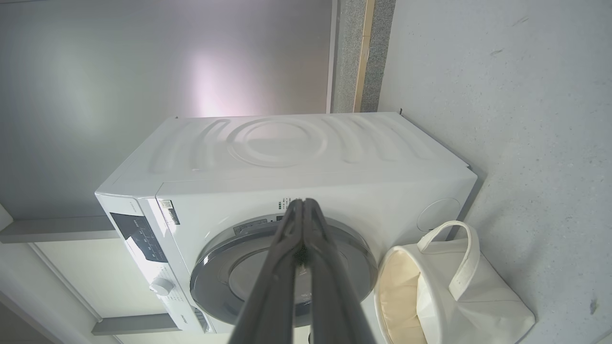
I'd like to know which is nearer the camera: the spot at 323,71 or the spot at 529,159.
spot at 529,159
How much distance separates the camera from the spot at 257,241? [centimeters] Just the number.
49.2
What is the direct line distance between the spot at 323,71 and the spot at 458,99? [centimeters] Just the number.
79.9
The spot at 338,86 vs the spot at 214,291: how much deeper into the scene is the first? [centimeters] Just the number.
56.7
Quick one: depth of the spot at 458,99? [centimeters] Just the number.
59.7
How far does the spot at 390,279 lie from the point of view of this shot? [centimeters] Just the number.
66.4
